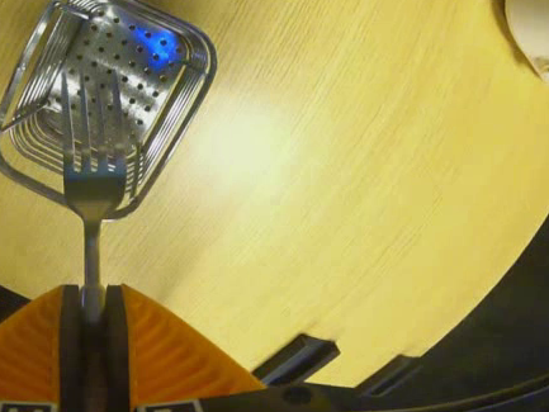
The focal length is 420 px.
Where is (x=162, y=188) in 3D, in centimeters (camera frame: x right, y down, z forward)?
(-7.4, -1.3, 26.9)

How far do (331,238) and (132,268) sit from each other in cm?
14.8

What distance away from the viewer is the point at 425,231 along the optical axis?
0.327m

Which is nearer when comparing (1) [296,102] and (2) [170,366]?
(2) [170,366]

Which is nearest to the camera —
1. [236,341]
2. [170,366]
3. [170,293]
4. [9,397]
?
[9,397]

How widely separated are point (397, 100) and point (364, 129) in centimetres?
3.4

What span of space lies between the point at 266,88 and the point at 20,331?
8.30 inches

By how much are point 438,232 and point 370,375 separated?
0.194 meters

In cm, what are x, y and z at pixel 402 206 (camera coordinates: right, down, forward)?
(10.0, 0.4, 31.0)

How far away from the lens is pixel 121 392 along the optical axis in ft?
0.271

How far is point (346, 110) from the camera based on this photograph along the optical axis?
0.270m

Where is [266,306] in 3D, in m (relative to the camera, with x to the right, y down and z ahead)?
(-0.001, 0.091, 0.328)

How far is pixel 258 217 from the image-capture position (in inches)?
11.44

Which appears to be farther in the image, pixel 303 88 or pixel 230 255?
pixel 230 255

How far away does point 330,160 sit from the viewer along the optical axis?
282mm

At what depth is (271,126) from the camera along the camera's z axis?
0.867 feet

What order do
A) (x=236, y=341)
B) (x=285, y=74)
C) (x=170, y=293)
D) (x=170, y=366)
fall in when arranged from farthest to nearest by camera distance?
(x=236, y=341), (x=170, y=293), (x=285, y=74), (x=170, y=366)

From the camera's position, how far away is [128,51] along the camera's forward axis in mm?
202

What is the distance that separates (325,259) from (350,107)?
12.7 cm

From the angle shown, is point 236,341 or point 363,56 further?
point 236,341

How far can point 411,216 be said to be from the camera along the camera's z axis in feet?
1.038

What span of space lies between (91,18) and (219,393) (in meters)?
0.212

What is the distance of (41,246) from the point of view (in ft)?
0.900
